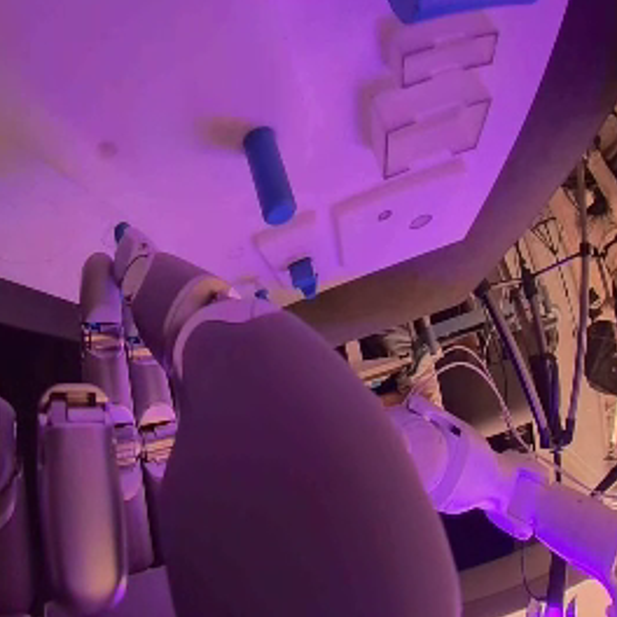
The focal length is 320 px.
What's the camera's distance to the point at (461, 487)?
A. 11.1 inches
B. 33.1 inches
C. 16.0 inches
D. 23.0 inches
C
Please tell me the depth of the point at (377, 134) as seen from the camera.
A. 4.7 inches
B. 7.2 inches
B
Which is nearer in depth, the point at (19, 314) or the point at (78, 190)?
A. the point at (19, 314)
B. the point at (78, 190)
B
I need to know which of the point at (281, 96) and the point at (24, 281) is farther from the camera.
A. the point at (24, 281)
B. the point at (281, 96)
A
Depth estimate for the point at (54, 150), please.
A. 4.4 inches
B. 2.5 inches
A
